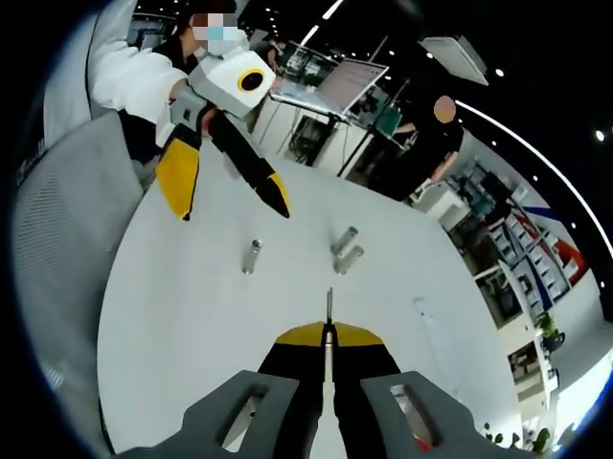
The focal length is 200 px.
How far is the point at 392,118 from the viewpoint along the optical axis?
1542mm

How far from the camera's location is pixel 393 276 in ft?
1.453

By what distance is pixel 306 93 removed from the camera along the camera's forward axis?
2.368ft

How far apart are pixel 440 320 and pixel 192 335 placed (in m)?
0.521

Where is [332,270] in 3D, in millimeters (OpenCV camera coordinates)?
(25, 66, 366)

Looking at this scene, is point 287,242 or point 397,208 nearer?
point 287,242

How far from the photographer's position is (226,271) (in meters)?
0.262

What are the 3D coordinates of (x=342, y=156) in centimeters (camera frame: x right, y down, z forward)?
(26.3, -87.0, 215.3)

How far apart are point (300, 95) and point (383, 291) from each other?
2.263 ft

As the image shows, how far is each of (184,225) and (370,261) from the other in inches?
14.72

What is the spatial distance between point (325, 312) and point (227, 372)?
17.1 centimetres

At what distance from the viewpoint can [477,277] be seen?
2.242 metres

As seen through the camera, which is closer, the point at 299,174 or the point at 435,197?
the point at 299,174

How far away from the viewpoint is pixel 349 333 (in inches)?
3.78

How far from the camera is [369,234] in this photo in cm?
51.1

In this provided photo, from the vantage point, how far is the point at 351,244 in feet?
1.463

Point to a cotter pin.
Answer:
[329, 306]

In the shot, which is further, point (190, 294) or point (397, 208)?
point (397, 208)
